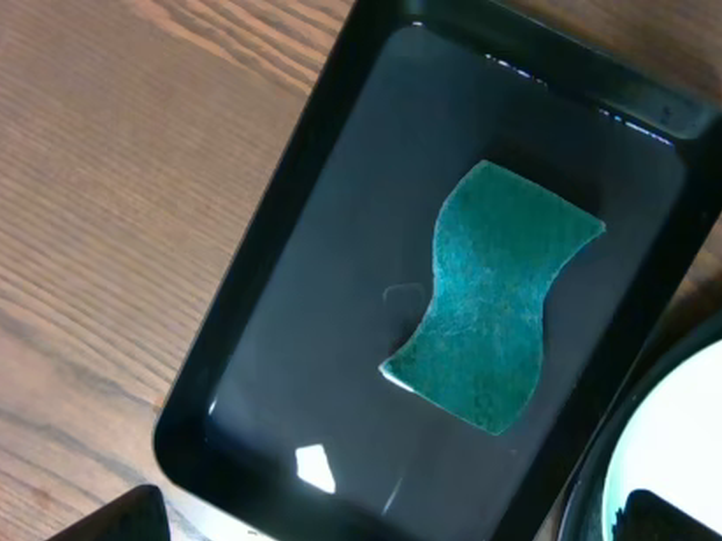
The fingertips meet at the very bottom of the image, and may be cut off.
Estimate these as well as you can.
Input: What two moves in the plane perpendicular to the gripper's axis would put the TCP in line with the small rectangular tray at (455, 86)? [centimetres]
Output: Right by 3 cm, then up by 5 cm.
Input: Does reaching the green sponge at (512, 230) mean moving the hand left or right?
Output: Right.
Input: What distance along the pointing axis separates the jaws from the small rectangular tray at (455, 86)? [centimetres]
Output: 24 cm.
